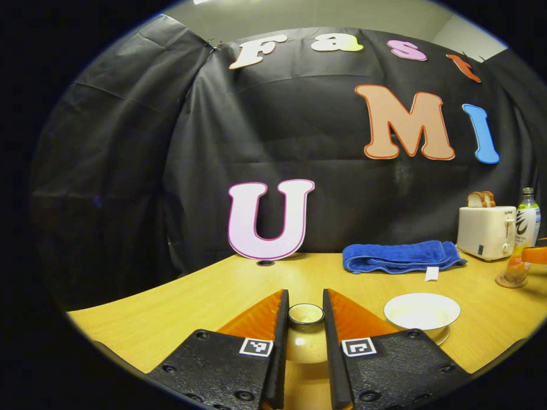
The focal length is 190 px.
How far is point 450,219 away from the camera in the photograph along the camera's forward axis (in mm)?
434

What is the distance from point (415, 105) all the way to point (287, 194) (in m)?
0.60

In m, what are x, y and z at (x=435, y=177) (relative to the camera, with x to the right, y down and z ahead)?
(0.520, -0.107, 0.447)

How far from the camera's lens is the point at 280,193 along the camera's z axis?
0.66 meters

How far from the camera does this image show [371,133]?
0.53m

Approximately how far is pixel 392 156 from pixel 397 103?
240mm

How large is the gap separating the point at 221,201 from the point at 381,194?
552 mm

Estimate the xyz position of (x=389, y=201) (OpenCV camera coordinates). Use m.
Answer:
(0.372, -0.015, 0.528)

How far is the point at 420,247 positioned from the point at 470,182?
1.120 feet

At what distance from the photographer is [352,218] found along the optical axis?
583 millimetres

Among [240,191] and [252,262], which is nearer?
[252,262]

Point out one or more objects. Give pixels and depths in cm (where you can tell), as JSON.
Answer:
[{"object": "table", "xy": [194, 298], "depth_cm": 27.5}, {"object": "teacup lid", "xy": [306, 314]}]

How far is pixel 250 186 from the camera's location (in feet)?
2.19

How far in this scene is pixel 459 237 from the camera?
1.297 ft

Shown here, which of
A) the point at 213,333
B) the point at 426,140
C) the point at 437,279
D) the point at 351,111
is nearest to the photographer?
the point at 213,333

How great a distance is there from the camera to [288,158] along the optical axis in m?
0.65

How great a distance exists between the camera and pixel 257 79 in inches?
26.30

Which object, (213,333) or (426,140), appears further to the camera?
(426,140)
